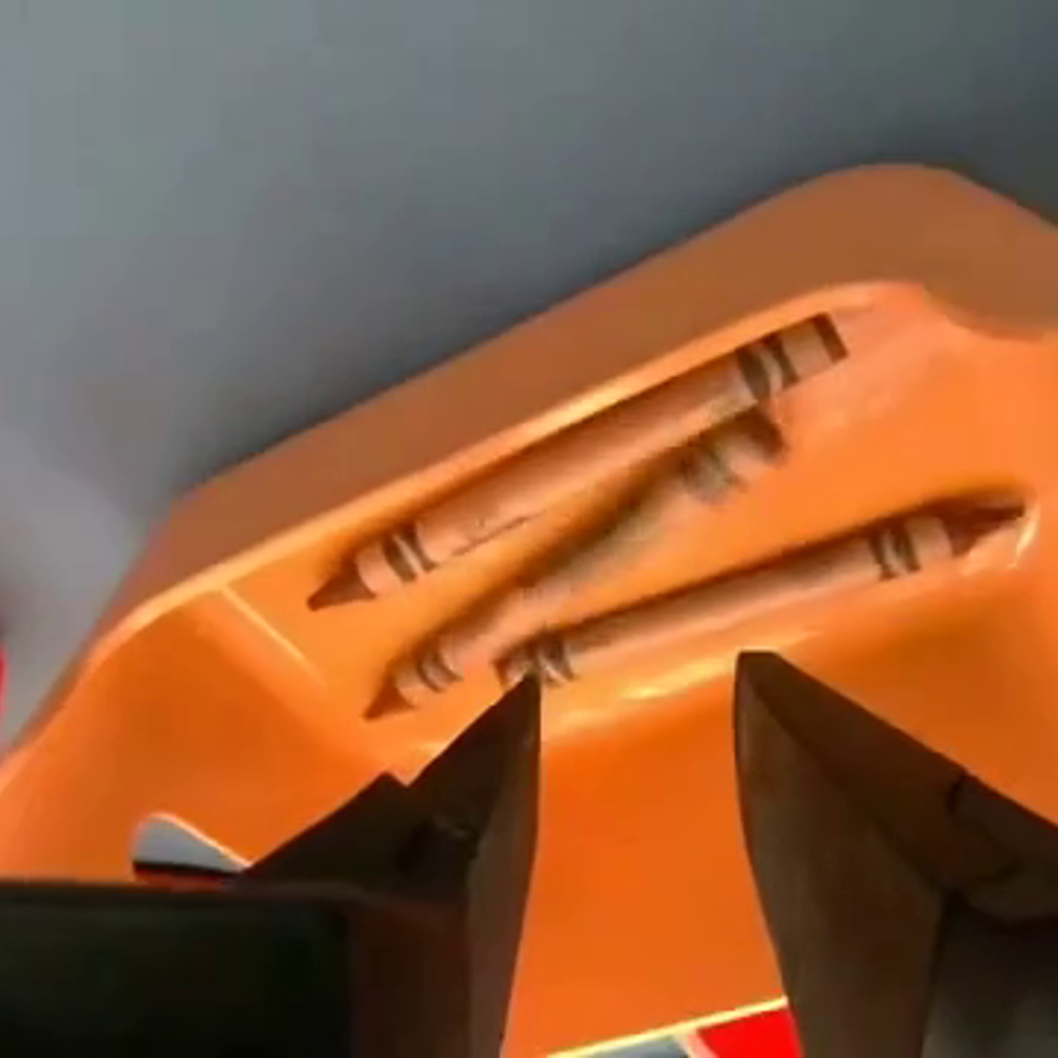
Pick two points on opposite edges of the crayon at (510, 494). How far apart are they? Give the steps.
Actual size ≈ 9.3 cm
Edges: (308, 598), (837, 327)
Size in pixels = √((837 − 308)² + (598 − 327)²) = 594 px
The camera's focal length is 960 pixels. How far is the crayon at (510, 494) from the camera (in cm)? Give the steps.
Depth = focal length × actual size / size in pixels = 960 × 9.3 / 594 = 15.0 cm
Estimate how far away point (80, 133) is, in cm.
11.3
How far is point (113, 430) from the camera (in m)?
0.14
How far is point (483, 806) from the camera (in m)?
0.07
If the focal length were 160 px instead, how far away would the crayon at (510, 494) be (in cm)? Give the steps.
Depth = focal length × actual size / size in pixels = 160 × 9.3 / 594 = 2.5 cm
